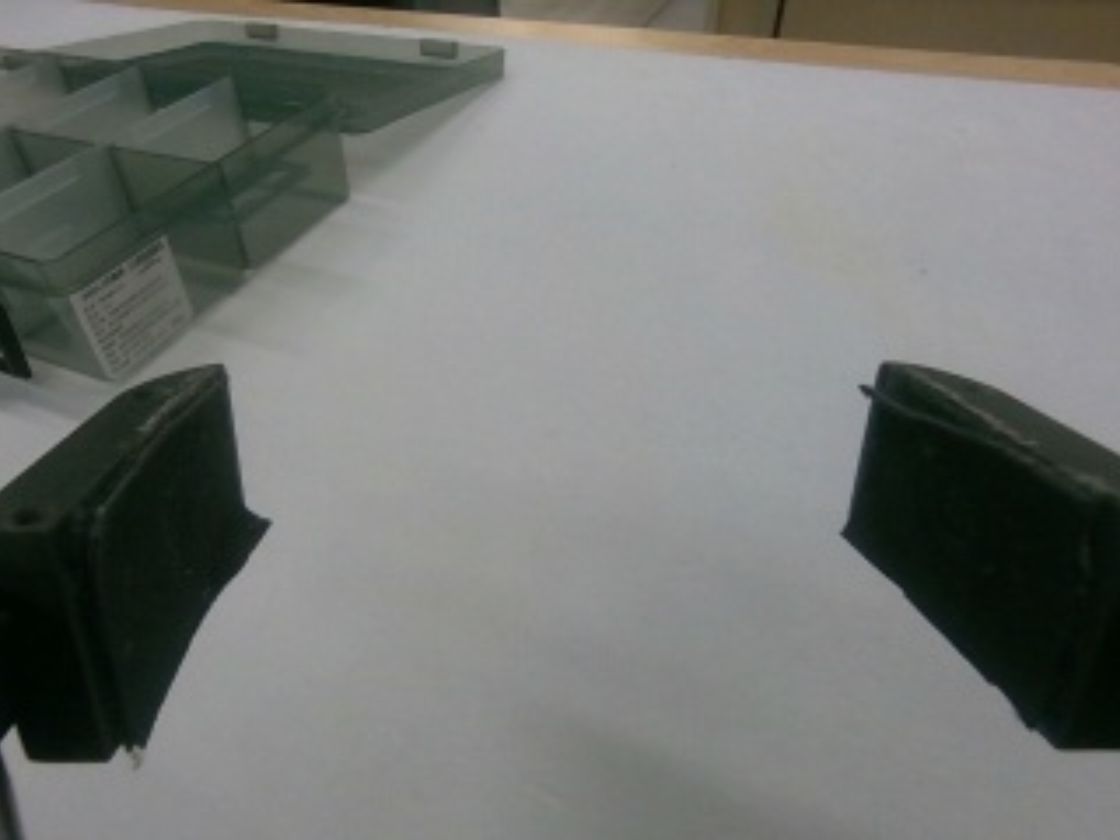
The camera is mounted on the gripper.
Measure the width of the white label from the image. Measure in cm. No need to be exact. 3 cm
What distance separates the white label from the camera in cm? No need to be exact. 21 cm
